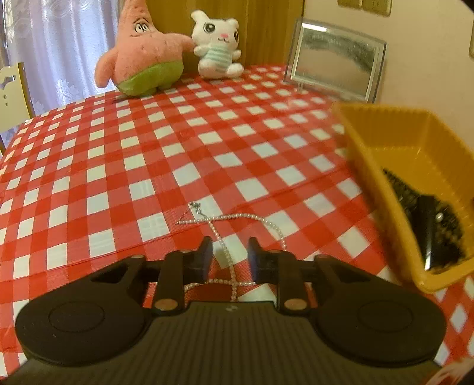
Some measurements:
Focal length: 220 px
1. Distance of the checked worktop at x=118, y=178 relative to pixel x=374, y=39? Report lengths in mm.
547 mm
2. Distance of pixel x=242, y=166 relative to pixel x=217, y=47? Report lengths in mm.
333 mm
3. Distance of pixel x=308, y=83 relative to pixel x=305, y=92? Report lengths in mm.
23 mm
